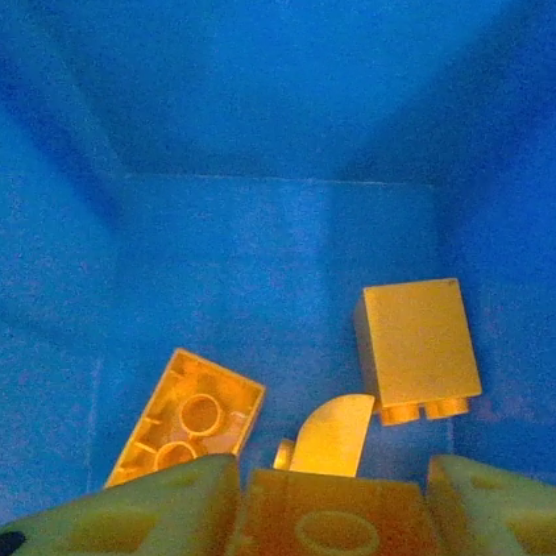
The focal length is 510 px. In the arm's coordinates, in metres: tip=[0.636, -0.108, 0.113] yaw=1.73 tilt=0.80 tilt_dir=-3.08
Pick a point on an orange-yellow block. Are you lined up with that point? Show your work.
Orange-yellow block: at (319, 542)
Going straight down, the gripper lands at: (331, 482)
Offset right in the image ≈ -0.002 m
Offset up in the image ≈ -0.009 m
Image right, in the arm's axes = (cos(yaw), sin(yaw)) = (cos(1.73), sin(1.73)) = (-0.159, 0.987)
Image up, in the arm's axes = (-sin(yaw), cos(yaw)) = (-0.987, -0.159)
Move = offset right * image right + offset up * image up = -0.002 * (-0.159, 0.987) + (-0.009) * (-0.987, -0.159) = (0.009, -0.001) m
New position = tip + move = (0.636, -0.108) + (0.009, -0.001) = (0.645, -0.109) m
Distance to move = sqrt(0.009^2 + (-0.001)^2) = 0.009 m
Lined up (within 0.02 m)? 0.009 < 0.02, so yes
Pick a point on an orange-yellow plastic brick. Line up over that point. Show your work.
Orange-yellow plastic brick: at (202, 410)
Going straight down, the gripper lands at: (331, 482)
Offset right in the image ≈ -0.034 m
Offset up in the image ≈ 0.020 m
Image right, in the arm's axes = (cos(yaw), sin(yaw)) = (cos(1.73), sin(1.73)) = (-0.159, 0.987)
Image up, in the arm's axes = (-sin(yaw), cos(yaw)) = (-0.987, -0.159)
Move = offset right * image right + offset up * image up = -0.034 * (-0.159, 0.987) + 0.020 * (-0.987, -0.159) = (-0.014, -0.037) m
New position = tip + move = (0.636, -0.108) + (-0.014, -0.037) = (0.622, -0.145) m
Distance to move = sqrt((-0.014)^2 + (-0.037)^2) = 0.040 m
Already lined up (within 0.02 m)? 0.040 >= 0.02, so no
